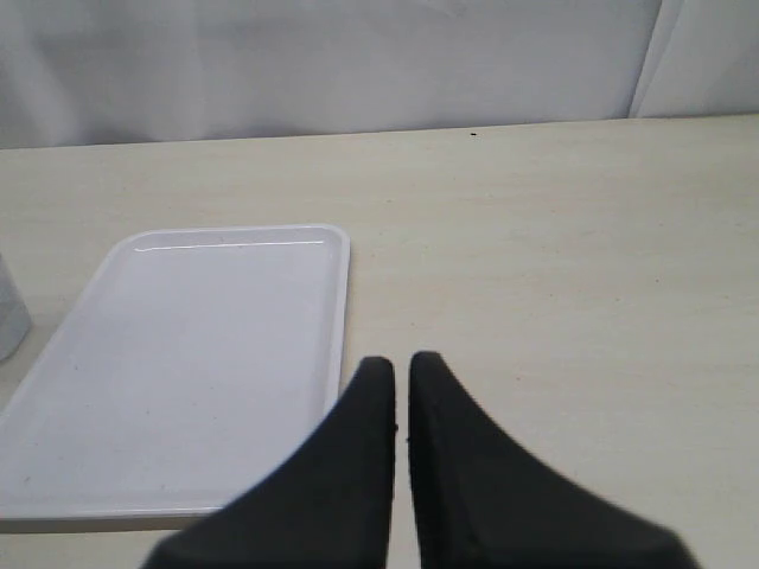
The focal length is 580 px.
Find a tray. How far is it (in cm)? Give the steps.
Position in the image: (187, 372)
Opposite edges: (28, 376), (340, 369)
Apparent span = √((340 − 28)² + (376 − 369)²) = 312 px
True span ≈ 20.1 cm
Depth = focal length × true span / apparent span = 580 × 20.1 / 312 = 37.4 cm
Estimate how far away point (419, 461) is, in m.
0.10
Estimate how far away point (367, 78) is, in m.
0.66
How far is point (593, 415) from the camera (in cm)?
33.8
